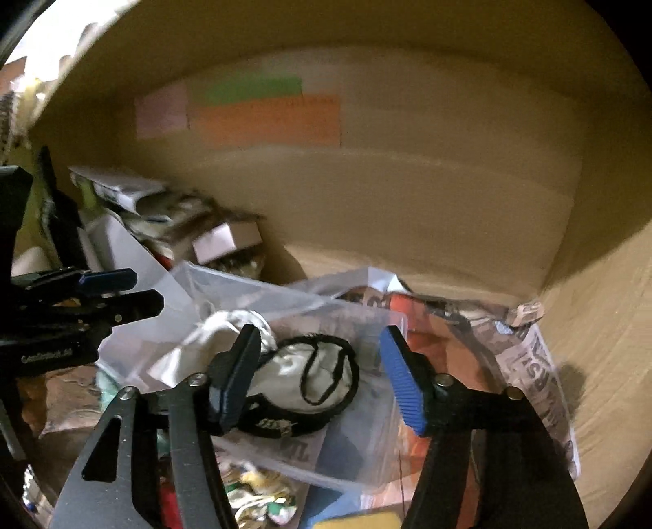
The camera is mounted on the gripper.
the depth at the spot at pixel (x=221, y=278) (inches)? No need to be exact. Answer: 10 in
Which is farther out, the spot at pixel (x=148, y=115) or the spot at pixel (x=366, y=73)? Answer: the spot at pixel (x=148, y=115)
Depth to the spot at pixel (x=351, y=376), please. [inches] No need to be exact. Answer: 8 in
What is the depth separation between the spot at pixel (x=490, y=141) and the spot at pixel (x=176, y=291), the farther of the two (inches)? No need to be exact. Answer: 2 in
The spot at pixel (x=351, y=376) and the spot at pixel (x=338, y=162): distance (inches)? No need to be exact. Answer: 9 in
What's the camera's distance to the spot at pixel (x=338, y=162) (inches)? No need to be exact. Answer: 11 in
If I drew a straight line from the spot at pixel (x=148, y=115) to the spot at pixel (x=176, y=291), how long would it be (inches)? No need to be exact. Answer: 13 in
